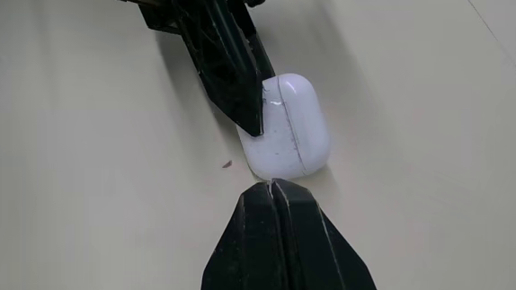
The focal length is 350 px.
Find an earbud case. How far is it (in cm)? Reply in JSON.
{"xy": [294, 125], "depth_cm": 17.5}
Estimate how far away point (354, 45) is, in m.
0.236
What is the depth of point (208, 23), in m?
0.164
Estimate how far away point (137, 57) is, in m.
0.212
